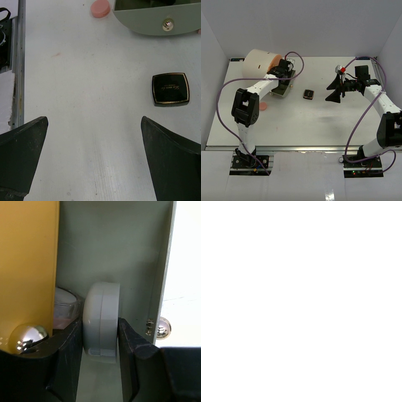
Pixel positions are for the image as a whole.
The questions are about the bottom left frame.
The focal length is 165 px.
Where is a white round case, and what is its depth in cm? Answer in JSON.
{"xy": [101, 316], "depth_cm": 12.9}
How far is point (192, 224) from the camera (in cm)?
19.3
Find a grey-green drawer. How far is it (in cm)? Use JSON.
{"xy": [114, 242], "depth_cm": 20.5}
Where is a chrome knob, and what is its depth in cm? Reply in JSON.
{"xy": [28, 337], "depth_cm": 9.9}
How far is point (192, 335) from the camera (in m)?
0.212
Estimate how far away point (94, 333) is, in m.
0.130
